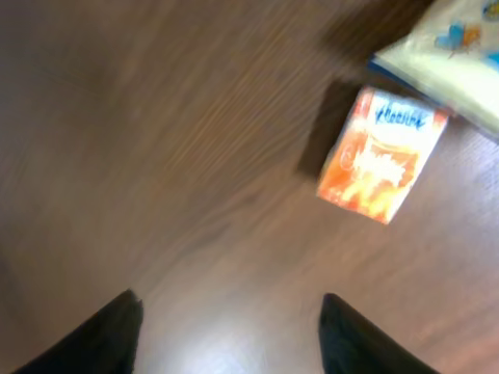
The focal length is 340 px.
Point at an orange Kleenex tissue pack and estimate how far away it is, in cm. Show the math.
Pixel: (393, 129)
Endpoints: (354, 210), (407, 98)
Span in pixels = sqrt((407 - 354)^2 + (210 - 98)^2) = 124 px
Real span: about 7.7 cm
Depth = focal length * real span / span in pixels = 340 * 7.7 / 124 = 21.1 cm
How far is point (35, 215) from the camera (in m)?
0.326
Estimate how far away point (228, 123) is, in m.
0.252
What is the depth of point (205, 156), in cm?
26.6
